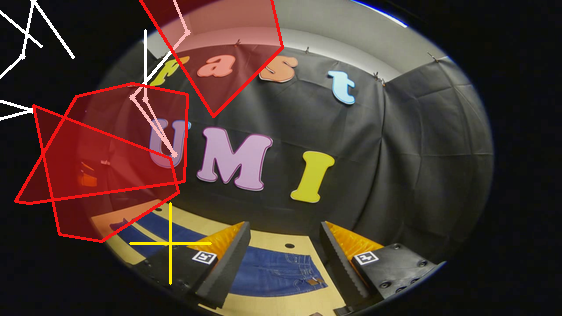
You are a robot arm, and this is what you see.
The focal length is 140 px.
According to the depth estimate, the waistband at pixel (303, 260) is 483 mm from the camera.
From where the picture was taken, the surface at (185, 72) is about 535 mm away.
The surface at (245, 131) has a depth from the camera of 624 mm.
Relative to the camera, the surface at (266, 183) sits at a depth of 671 mm.
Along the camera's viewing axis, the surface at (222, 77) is 584 mm out.
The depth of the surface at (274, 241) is 645 mm.
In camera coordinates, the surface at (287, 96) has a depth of 618 mm.
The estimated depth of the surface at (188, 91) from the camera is 575 mm.
